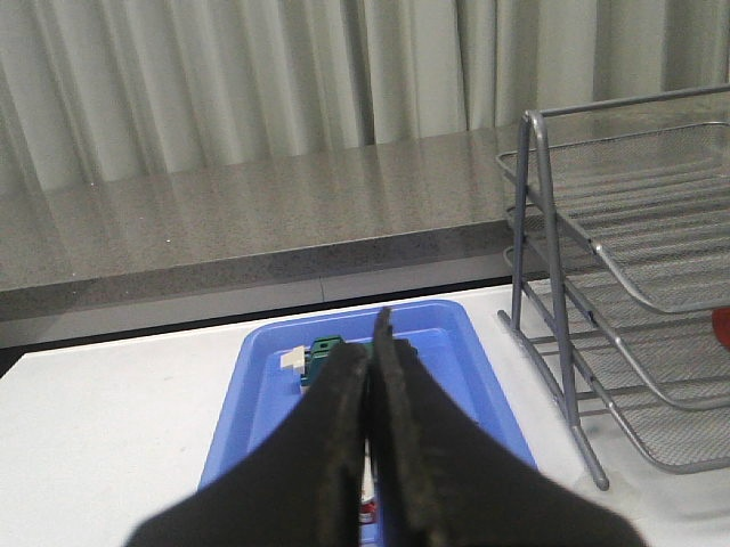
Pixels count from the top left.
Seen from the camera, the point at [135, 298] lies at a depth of 0.745 m.
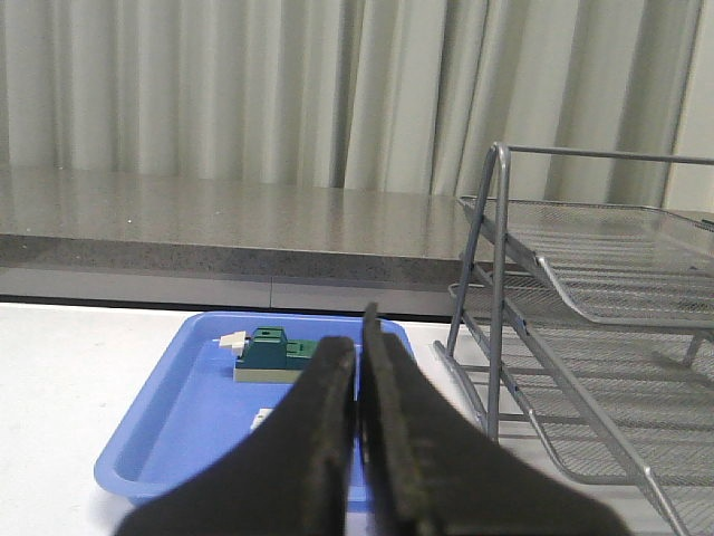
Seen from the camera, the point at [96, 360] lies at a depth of 0.603 m.
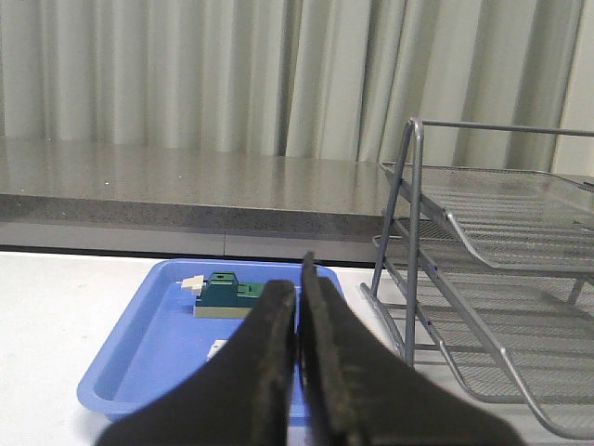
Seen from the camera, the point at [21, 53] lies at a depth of 1.158 m.
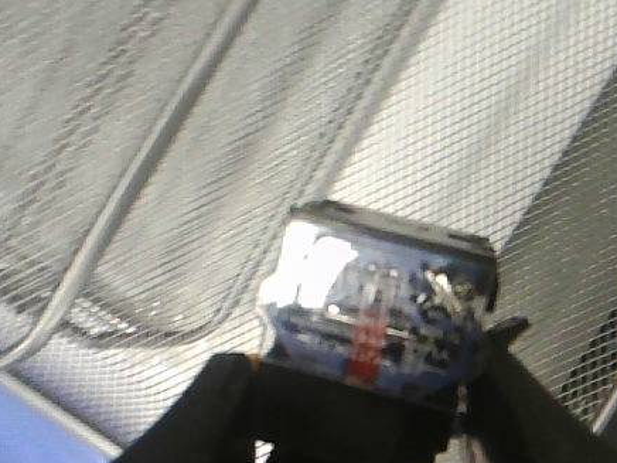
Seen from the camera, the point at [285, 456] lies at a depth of 0.115 m.
